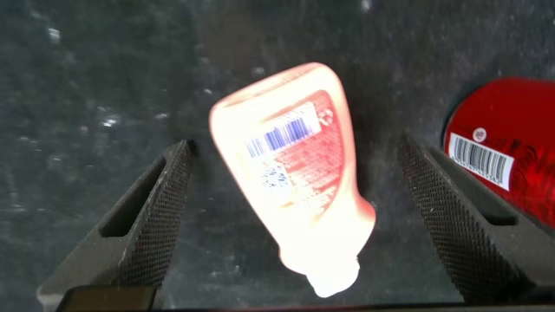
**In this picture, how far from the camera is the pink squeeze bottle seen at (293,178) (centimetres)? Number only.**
11.6

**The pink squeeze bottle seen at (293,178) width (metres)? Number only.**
0.049

